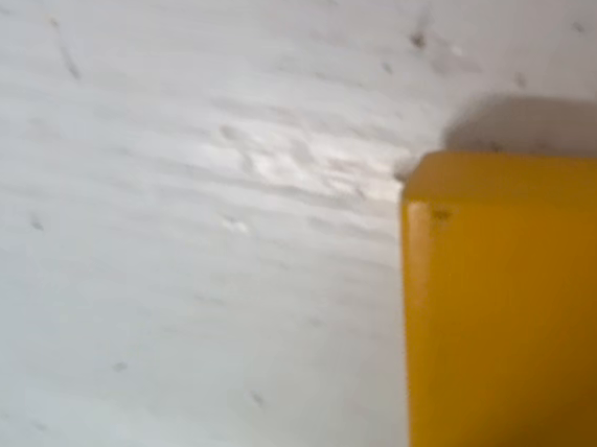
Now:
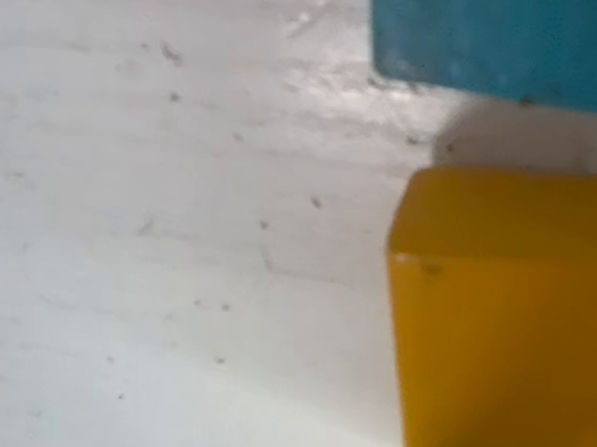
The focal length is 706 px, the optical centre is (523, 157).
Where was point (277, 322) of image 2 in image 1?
out of view
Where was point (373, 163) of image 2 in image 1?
out of view
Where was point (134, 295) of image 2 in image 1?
out of view
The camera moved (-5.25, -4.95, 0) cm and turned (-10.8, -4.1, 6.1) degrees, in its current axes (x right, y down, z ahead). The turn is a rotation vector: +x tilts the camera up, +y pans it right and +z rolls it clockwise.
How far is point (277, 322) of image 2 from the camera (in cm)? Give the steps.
In image 1: out of view, so can't triangulate
Depth ≈ 9.9 cm
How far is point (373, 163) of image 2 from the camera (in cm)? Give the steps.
In image 1: out of view, so can't triangulate
Depth ≈ 8.4 cm
